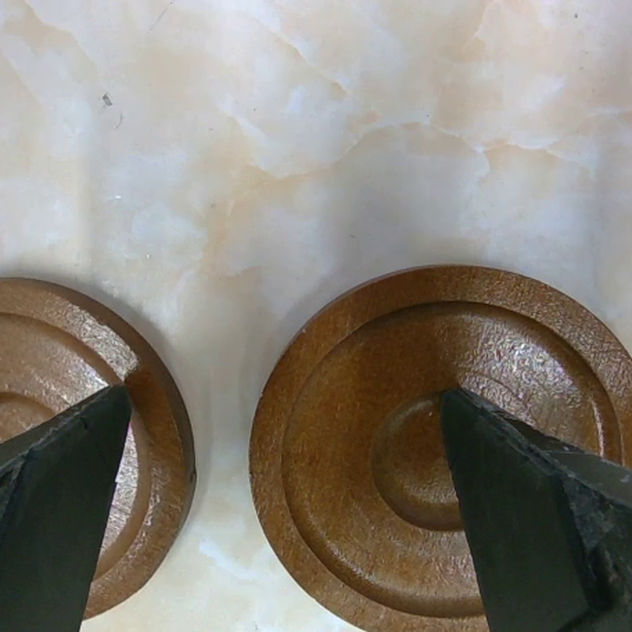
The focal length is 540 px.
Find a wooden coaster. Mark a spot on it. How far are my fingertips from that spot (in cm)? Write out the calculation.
Where the fingertips would meet: at (284, 403), depth ≈ 14.9 cm
Wooden coaster: at (349, 474), depth ≈ 15.3 cm
Ahead = object depth - fingertip depth = 15.3 - 14.9 = 0.4 cm
Right of the fingertips ≈ 1.8 cm
Down from the fingertips ≈ 2.1 cm
Total distance = √(ahead² + right² + down²) = √(0.4² + 1.8² + 2.1²) = 2.8 cm
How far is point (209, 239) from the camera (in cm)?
15.4
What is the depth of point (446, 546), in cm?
15.4
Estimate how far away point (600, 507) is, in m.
0.074
